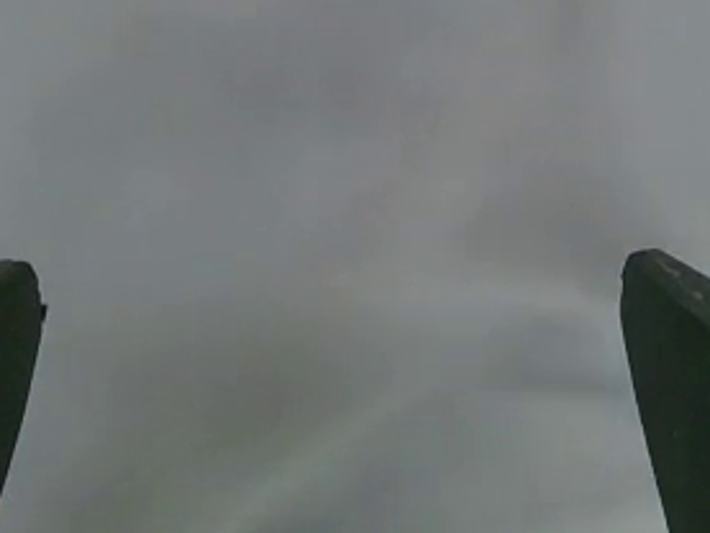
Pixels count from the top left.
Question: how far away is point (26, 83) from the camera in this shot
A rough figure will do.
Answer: 34cm.

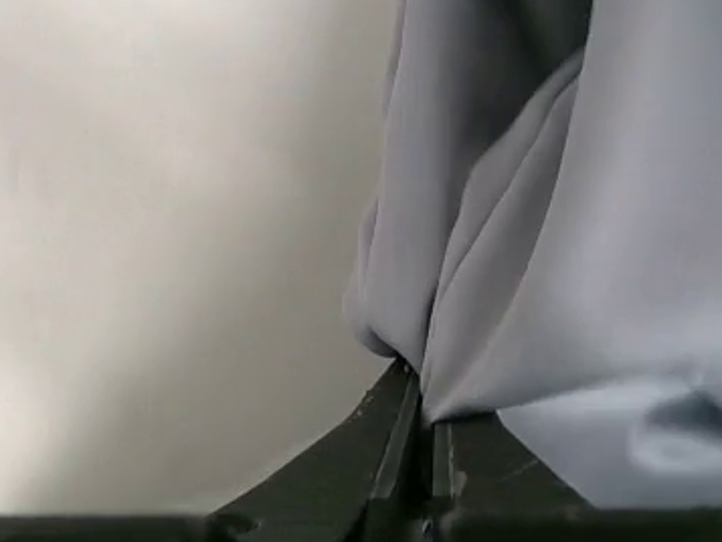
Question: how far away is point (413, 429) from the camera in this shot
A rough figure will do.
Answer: 11cm.

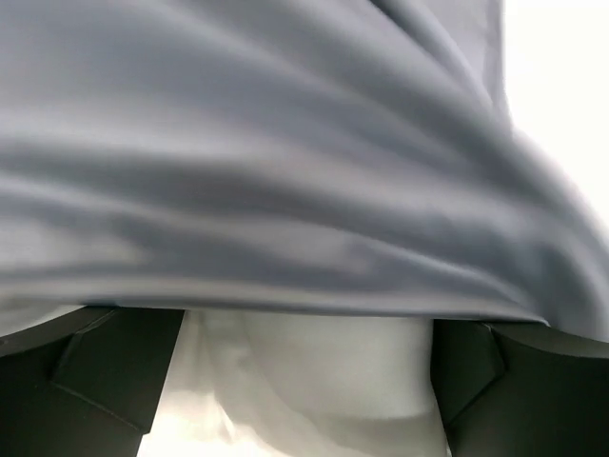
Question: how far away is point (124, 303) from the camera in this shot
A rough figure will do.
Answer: 10cm.

